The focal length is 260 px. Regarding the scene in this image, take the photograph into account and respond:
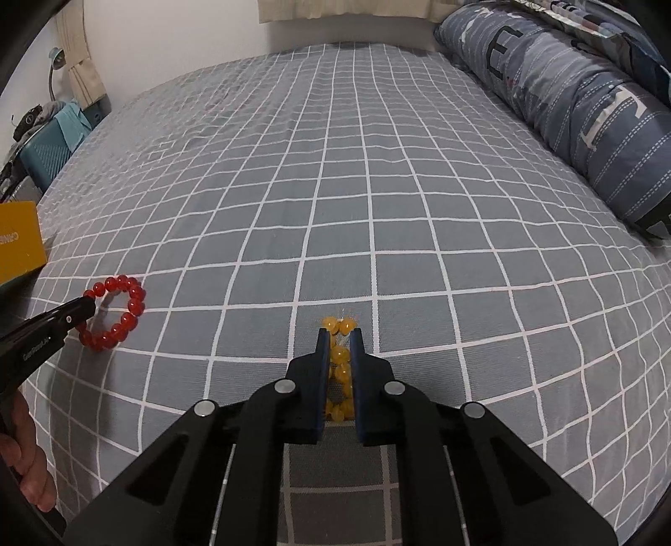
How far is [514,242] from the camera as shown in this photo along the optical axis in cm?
18.6

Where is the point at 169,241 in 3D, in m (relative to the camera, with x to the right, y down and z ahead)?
(-0.167, -0.030, 0.207)

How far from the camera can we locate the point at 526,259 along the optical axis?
174 mm

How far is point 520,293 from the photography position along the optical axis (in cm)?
15.6

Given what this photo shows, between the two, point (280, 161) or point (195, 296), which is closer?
point (195, 296)

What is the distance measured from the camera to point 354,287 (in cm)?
16.7

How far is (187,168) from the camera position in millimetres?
296

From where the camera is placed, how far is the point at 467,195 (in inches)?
8.97

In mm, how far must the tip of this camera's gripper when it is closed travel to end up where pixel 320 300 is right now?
41

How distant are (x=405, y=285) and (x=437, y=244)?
0.161 feet

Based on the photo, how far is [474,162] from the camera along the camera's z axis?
0.273 meters

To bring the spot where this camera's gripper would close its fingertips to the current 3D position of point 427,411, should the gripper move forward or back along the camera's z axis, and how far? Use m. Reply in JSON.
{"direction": "back", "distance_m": 0.069}

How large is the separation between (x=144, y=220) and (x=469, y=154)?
1.365 ft

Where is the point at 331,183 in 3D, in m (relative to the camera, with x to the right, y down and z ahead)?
(-0.011, -0.088, 0.246)

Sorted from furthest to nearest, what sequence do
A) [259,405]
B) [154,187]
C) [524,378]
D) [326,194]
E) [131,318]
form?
1. [154,187]
2. [326,194]
3. [131,318]
4. [524,378]
5. [259,405]

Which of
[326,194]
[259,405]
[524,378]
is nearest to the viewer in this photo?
[259,405]

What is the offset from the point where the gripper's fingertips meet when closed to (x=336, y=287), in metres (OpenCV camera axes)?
(-0.005, -0.027, 0.039)

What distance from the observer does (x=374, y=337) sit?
146 millimetres

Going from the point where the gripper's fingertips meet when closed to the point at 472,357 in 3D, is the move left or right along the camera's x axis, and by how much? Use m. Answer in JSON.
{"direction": "right", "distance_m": 0.075}

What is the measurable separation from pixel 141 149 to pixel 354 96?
1.546ft

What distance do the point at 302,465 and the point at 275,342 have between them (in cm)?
7.4

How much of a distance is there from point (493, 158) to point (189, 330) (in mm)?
388

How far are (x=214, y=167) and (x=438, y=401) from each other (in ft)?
1.122

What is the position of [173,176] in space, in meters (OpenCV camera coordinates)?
(-0.238, -0.136, 0.288)

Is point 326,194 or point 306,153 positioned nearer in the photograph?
point 326,194

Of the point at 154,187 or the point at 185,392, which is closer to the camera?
the point at 185,392

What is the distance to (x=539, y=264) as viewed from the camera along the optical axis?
16.9 centimetres
